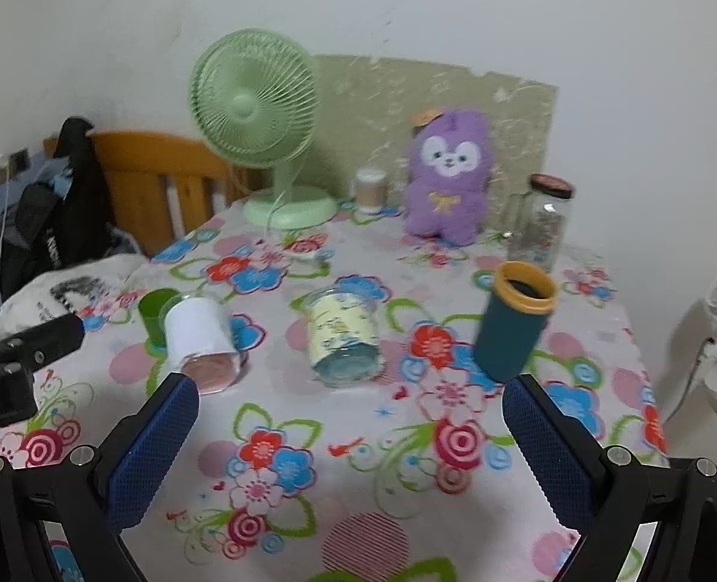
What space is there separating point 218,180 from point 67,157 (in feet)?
1.844

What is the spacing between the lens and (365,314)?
33.4 centimetres

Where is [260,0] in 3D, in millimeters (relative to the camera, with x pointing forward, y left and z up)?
(524, 189, 564)

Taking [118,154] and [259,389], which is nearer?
[259,389]

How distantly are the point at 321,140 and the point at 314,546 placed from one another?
0.658 meters

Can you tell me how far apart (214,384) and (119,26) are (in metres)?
0.967

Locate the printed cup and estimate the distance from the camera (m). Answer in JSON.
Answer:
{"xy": [345, 343], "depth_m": 0.300}

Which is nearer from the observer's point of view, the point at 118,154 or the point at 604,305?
the point at 604,305

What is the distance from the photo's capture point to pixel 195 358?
11.11 inches

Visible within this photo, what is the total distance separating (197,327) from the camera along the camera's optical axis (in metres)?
0.299

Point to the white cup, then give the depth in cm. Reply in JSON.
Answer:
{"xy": [202, 346], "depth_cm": 28.6}

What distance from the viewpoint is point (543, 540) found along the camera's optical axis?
205 mm

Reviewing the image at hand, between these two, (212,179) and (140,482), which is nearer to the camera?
(140,482)

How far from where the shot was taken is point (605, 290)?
0.492 m

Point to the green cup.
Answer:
[156, 313]

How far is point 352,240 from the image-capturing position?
0.573 metres

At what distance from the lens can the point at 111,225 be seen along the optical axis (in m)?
0.925

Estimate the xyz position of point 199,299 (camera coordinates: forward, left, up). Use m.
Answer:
(0.320, 0.148, -0.009)

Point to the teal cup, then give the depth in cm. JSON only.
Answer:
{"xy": [514, 322], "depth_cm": 30.0}

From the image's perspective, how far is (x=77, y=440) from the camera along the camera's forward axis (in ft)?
0.793

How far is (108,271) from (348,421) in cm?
64.5
